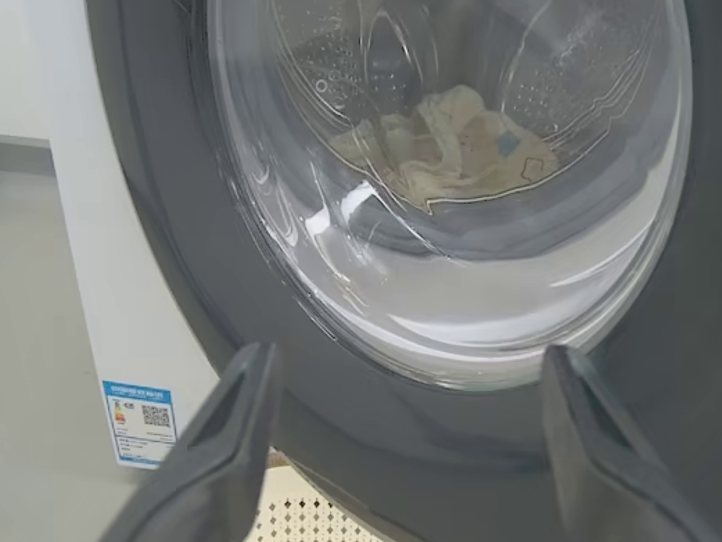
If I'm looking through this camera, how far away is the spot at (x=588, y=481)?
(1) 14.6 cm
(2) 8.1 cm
2
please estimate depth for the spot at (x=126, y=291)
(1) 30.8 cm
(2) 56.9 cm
2
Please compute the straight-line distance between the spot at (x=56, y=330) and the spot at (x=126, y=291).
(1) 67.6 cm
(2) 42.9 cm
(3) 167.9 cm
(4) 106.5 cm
2
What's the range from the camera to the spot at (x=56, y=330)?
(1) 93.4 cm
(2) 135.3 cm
1
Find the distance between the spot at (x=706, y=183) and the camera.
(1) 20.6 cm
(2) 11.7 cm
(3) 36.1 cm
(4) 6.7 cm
1
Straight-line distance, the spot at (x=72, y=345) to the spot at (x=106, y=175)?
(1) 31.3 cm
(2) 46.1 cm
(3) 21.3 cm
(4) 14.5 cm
2
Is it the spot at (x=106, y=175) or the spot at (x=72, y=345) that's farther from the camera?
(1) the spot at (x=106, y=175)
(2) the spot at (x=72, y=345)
2
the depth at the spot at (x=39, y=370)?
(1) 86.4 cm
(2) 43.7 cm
1
